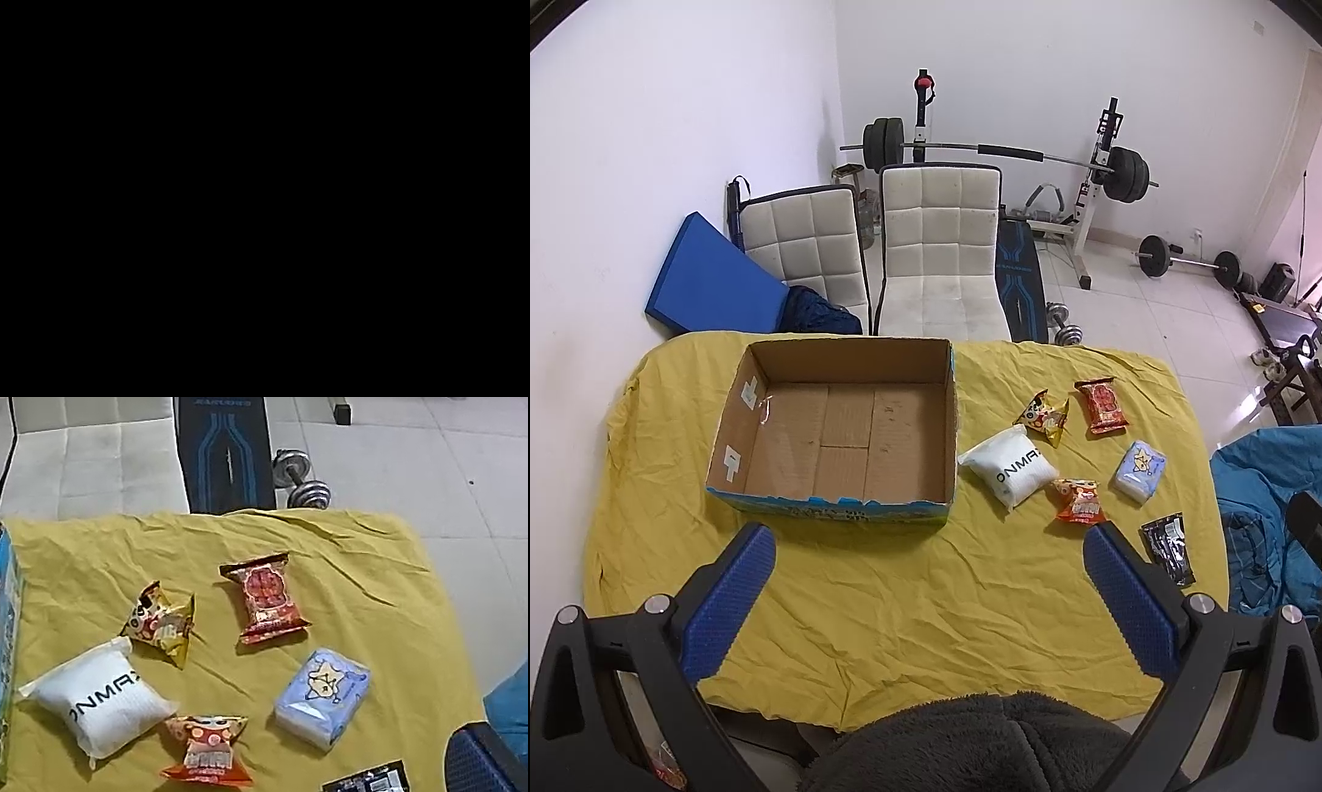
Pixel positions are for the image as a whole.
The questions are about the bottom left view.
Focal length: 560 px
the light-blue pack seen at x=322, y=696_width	71 mm.
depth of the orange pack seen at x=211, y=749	488 mm.
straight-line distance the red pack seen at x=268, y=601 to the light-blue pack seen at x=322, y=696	128 mm.
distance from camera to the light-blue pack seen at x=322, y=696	539 mm.
